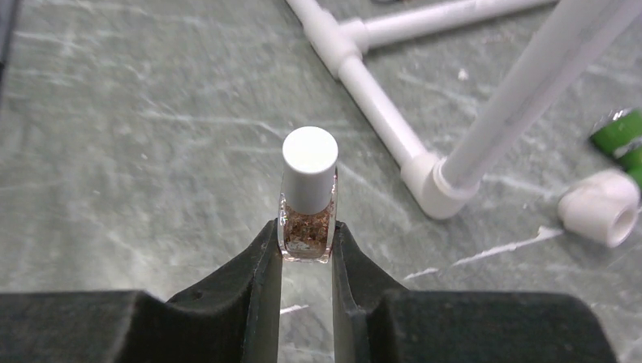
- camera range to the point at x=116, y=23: 0.369 meters
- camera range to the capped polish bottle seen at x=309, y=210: 0.113 meters
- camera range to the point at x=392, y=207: 0.282 meters
